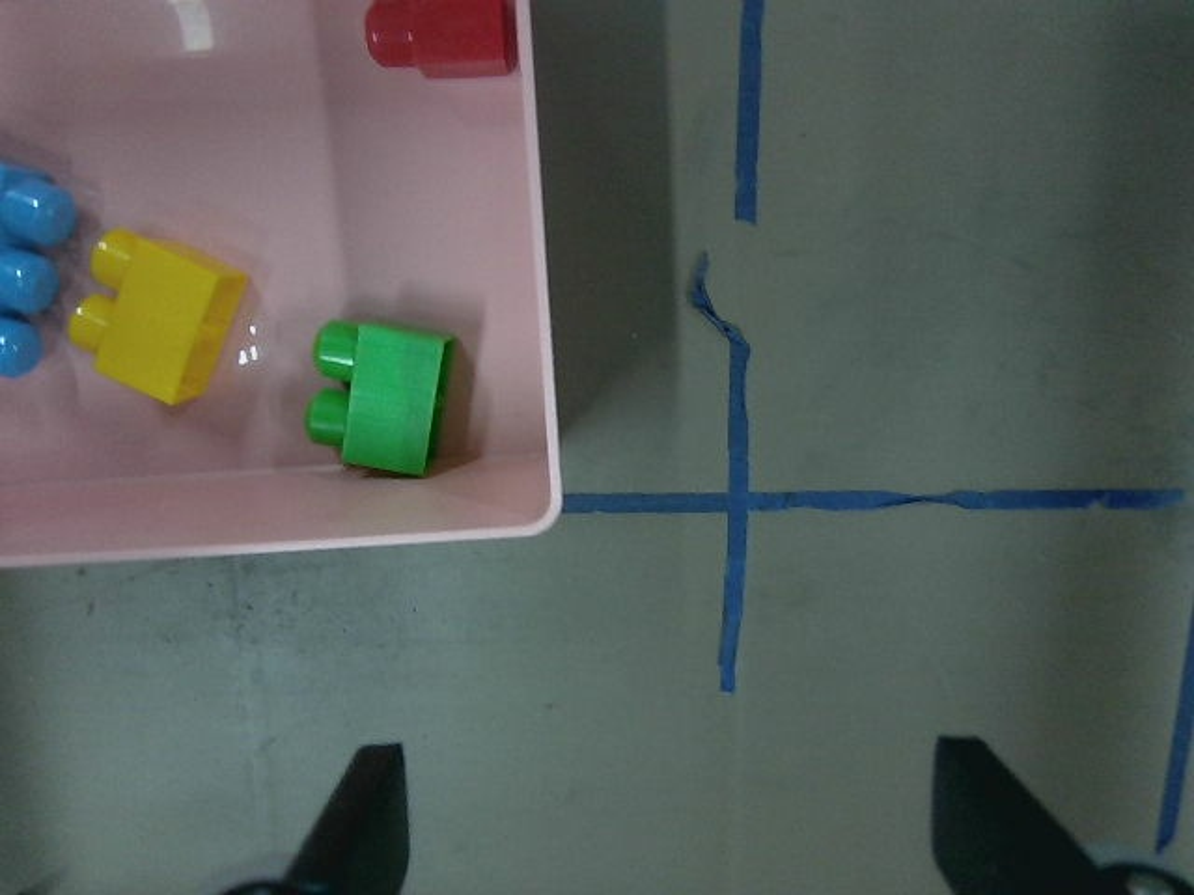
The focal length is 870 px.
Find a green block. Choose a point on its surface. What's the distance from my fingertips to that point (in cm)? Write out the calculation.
Where the fingertips would meet: pixel (664, 759), depth ≈ 16.0 cm
Green block: pixel (383, 424), depth ≈ 38.9 cm
Forward = object depth - fingertip depth = 38.9 - 16.0 = 22.9 cm
Right of the fingertips ≈ -10.9 cm
Down from the fingertips ≈ -6.8 cm
Total distance = sqrt(forward^2 + right^2 + down^2) = sqrt(22.9^2 + (-10.9)^2 + (-6.8)^2) = 26.3 cm
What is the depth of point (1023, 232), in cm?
40.2
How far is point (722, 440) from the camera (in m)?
0.422
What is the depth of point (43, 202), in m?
0.373
